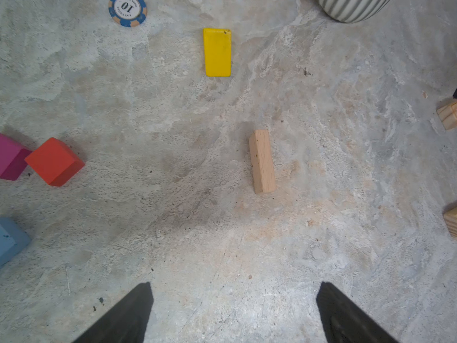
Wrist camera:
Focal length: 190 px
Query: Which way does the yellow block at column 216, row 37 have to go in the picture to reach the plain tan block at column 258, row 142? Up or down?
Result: down
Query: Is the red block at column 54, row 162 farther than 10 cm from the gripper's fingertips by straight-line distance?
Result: yep
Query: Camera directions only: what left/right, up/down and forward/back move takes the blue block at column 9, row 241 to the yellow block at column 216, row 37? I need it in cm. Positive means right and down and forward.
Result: +17.2, -18.8, +4.0
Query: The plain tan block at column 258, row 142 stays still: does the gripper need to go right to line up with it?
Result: yep
